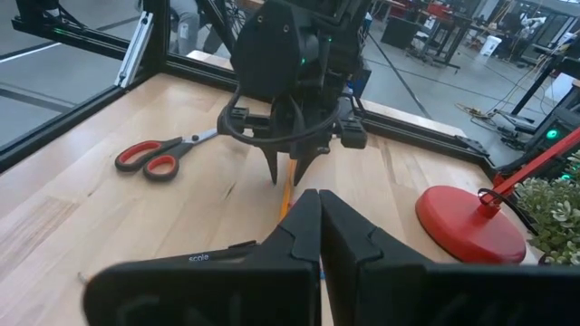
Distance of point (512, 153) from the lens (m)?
approx. 2.96 m

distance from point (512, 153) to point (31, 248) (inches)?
approx. 145 in

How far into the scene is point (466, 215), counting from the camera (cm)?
approx. 41 cm

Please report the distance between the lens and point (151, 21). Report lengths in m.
approx. 0.53 m

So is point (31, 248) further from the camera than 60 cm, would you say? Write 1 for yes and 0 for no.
0

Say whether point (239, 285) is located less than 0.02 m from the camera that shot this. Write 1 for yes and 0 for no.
0

